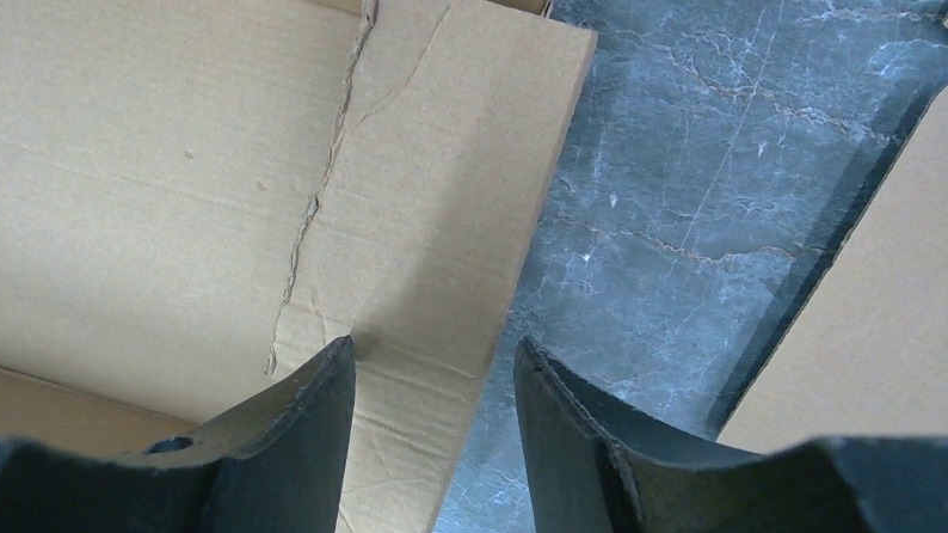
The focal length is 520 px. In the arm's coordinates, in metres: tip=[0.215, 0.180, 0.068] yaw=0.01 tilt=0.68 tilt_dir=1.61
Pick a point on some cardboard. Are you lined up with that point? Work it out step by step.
Cardboard: at (851, 379)
Spot straight below the gripper: (433, 346)
Gap right in the picture ~ 0.167 m
Gap up in the picture ~ -0.031 m
Picture right, in the arm's axes = (cos(yaw), sin(yaw)) = (cos(0.01), sin(0.01)) = (1.000, 0.010)
Picture up, in the arm's axes = (-sin(yaw), cos(yaw)) = (-0.010, 1.000)
Move = gap right * picture right + gap up * picture up = 0.167 * (1.000, 0.010) + (-0.031) * (-0.010, 1.000) = (0.167, -0.029) m
Goal = tip + move = (0.215, 0.180) + (0.167, -0.029) = (0.382, 0.151) m
Distance to move = sqrt(0.167**2 + (-0.029)**2) = 0.169 m
Lined up (within 0.02 m)? 0.169 >= 0.02, so no
